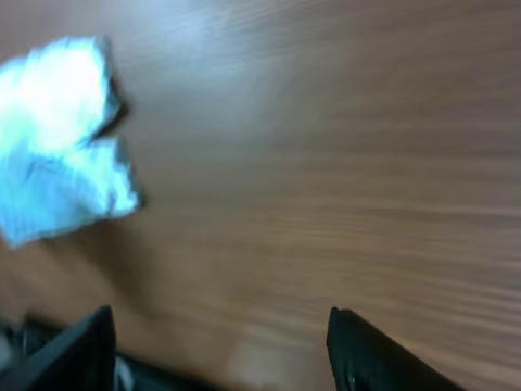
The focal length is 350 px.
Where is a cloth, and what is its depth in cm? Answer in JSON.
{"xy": [51, 173], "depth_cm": 37.9}
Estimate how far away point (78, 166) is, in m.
0.353
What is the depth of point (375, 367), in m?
0.068
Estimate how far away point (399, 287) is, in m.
0.230
